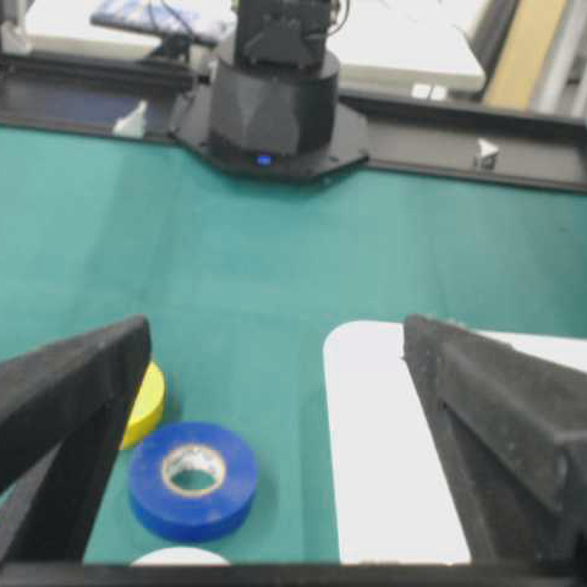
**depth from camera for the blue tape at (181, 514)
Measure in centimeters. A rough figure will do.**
Looks like 42 centimeters.

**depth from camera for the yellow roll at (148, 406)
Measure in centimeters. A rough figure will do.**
Looks like 48 centimeters.

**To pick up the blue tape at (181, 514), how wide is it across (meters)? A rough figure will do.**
Probably around 0.07 meters.

